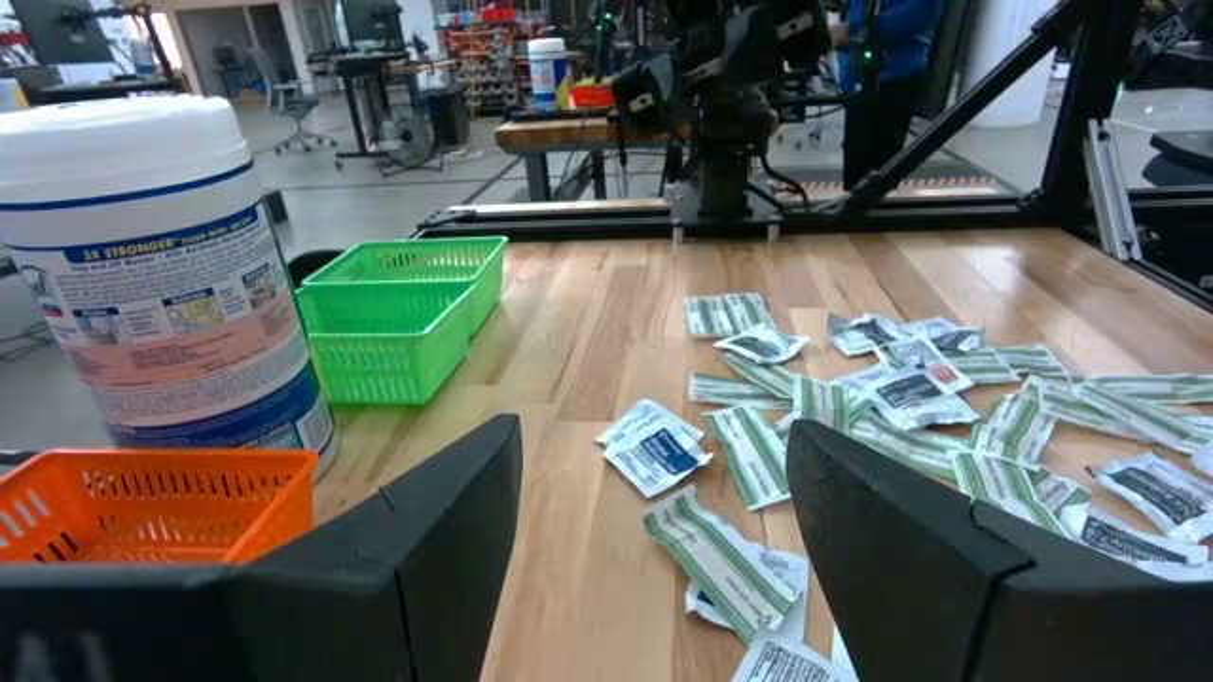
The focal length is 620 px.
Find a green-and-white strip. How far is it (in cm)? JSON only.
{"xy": [751, 597], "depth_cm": 27.4}
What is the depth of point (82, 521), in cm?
32.3
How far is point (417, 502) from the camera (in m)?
0.072
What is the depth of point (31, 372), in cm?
255.5
